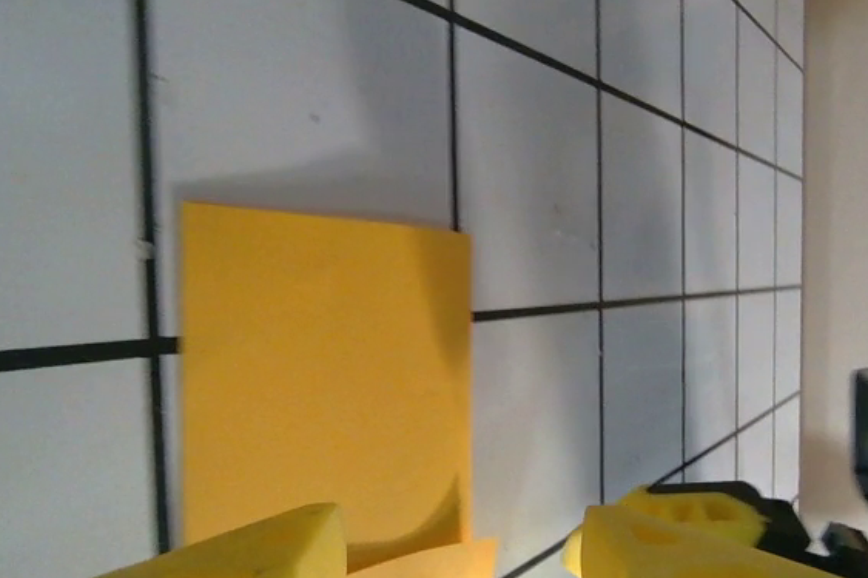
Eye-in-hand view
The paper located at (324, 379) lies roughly 3 in from the fingertips.
